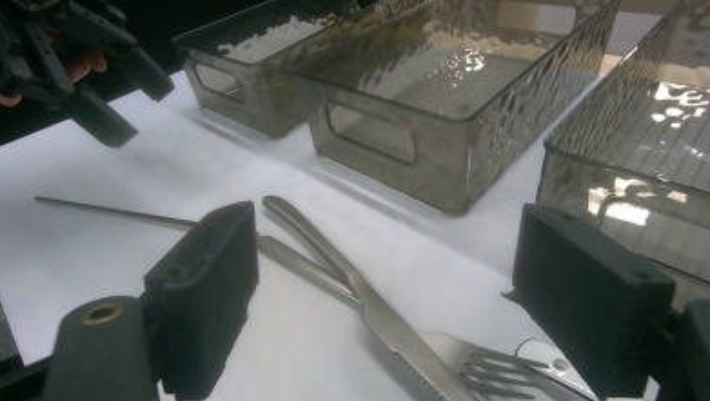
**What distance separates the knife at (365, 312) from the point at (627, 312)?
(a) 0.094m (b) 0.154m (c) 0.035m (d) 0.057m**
(b)

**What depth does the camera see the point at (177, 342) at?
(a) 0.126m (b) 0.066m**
(b)

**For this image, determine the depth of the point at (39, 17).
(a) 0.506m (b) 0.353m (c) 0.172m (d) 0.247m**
(d)

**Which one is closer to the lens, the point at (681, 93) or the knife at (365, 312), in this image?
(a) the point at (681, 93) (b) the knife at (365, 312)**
(b)

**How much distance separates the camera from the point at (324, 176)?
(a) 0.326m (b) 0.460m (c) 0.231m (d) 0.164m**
(a)

